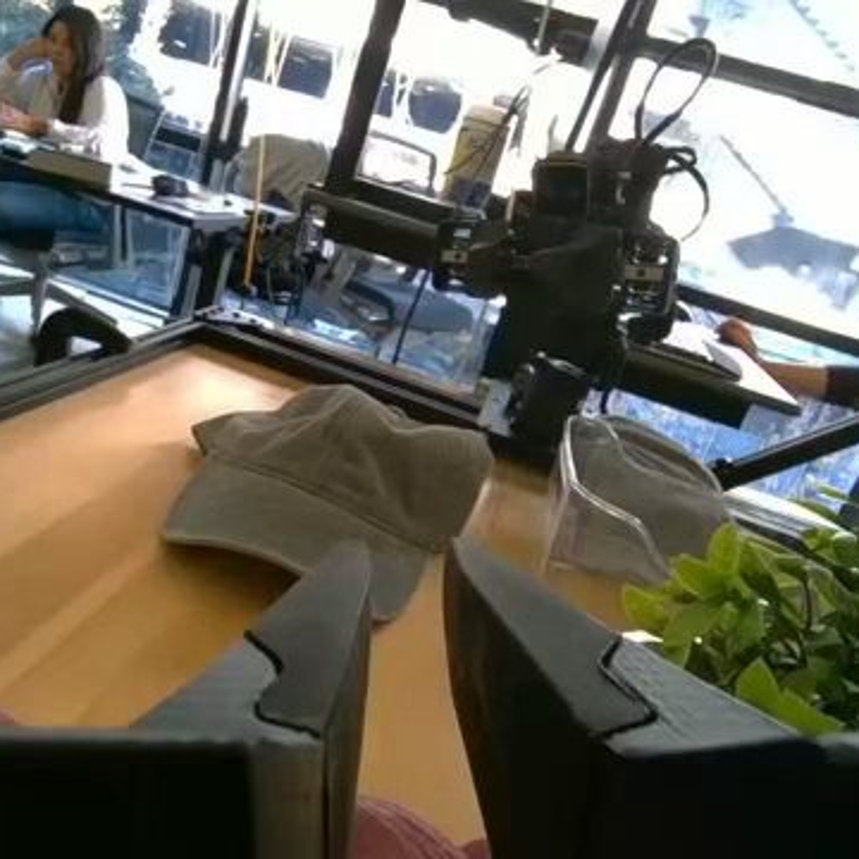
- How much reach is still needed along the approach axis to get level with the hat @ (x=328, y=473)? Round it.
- 0.34 m.
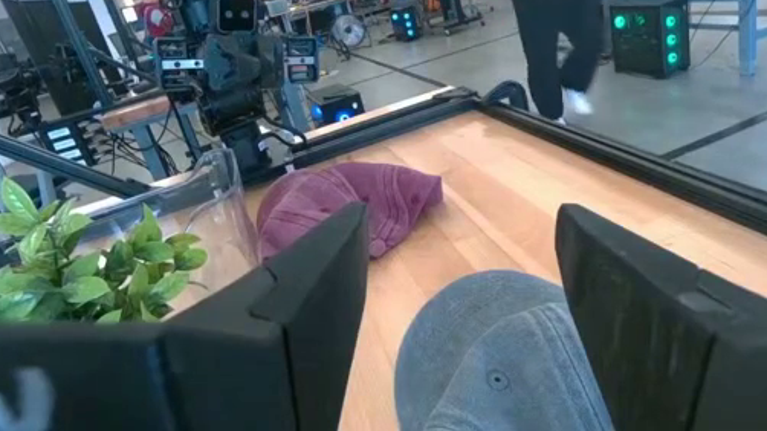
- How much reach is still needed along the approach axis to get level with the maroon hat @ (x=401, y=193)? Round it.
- 0.37 m.
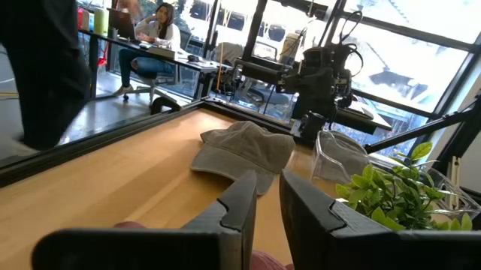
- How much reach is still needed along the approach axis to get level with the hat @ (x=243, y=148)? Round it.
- 0.34 m.
